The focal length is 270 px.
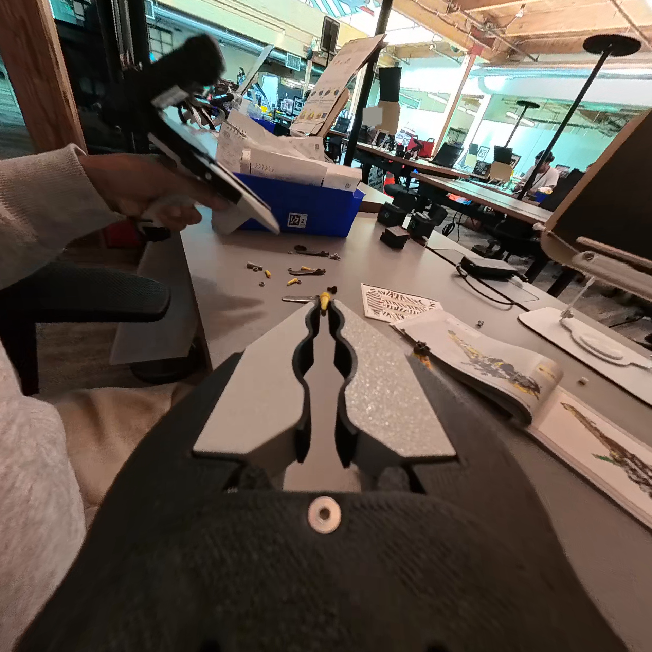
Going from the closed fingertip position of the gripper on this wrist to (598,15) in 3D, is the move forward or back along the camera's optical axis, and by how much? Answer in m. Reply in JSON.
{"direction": "forward", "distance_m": 3.859}

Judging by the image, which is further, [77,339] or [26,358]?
[77,339]

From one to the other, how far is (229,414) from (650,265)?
0.53 m

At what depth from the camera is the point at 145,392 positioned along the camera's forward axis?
0.28 meters

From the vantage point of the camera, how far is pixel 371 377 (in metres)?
0.09

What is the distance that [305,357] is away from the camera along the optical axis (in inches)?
4.05

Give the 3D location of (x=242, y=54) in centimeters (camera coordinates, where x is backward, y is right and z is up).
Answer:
(-487.9, -148.7, 484.9)

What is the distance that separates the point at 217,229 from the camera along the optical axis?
1.081ft

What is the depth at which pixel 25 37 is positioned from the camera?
109.2 cm

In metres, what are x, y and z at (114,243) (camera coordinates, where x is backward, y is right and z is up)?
(-1.668, -1.291, 0.504)

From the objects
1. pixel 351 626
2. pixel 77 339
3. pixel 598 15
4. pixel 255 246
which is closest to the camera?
pixel 351 626

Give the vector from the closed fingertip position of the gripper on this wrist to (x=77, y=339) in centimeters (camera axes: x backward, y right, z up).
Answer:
(-95.5, -100.6, -7.0)

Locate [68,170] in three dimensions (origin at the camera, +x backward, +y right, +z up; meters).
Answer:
(-0.248, -0.233, 0.141)

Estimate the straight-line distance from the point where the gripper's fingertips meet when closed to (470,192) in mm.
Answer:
2222

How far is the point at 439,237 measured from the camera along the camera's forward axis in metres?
0.84

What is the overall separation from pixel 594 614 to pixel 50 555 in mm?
211

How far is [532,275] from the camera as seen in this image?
1.91 meters

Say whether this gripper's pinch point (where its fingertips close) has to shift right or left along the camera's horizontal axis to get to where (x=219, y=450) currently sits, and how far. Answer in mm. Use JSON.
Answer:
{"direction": "left", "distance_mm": 25}

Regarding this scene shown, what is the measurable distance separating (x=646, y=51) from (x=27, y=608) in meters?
7.27

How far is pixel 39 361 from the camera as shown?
99.7 centimetres

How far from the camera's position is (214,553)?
0.148 feet

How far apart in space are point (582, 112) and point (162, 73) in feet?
23.34

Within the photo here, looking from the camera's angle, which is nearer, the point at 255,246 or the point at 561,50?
the point at 255,246

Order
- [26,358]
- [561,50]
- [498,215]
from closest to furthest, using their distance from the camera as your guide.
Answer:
[26,358] < [498,215] < [561,50]

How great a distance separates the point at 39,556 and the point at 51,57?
6.220ft

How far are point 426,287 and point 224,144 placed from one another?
0.48 meters

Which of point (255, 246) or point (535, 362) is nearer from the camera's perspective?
point (535, 362)
